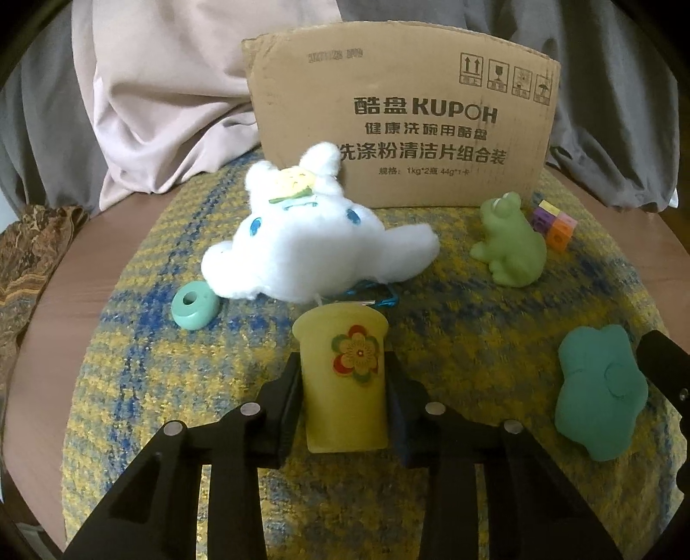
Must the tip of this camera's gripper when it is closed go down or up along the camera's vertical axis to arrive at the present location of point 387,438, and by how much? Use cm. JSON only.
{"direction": "down", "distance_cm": 2.0}

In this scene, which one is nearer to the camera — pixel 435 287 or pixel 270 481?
pixel 270 481

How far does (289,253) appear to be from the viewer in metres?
0.122

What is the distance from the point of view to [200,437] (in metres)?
0.065

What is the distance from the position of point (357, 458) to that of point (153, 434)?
11.5cm

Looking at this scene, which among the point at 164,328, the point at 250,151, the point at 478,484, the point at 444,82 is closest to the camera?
the point at 478,484

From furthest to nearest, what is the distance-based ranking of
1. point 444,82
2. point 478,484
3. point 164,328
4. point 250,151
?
point 250,151
point 164,328
point 444,82
point 478,484

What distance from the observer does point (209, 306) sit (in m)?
0.149

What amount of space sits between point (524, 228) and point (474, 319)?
0.072m

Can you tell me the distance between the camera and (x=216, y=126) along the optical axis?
1.015ft

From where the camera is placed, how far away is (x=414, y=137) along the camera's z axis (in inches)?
6.23

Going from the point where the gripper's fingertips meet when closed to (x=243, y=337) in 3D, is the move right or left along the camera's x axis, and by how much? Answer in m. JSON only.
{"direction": "left", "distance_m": 0.057}

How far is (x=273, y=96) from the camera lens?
5.22 inches

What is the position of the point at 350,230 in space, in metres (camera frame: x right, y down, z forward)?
(0.003, -0.030, 0.127)

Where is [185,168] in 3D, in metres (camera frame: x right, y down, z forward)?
(-0.237, -0.187, 0.318)

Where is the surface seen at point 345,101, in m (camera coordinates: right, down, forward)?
(0.002, -0.122, 0.138)

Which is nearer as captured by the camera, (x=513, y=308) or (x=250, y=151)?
(x=513, y=308)

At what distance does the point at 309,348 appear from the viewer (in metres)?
0.101

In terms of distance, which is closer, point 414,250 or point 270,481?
point 270,481

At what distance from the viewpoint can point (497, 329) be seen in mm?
132

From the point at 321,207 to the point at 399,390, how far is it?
3.58 inches

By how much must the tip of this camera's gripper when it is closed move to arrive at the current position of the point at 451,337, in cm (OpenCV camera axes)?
(5.8, -1.1, 0.2)

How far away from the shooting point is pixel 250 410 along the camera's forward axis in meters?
0.074

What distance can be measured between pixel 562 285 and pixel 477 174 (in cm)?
10.9

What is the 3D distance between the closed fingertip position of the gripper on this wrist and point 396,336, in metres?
0.031

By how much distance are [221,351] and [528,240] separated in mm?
202

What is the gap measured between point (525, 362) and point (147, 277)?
0.288m
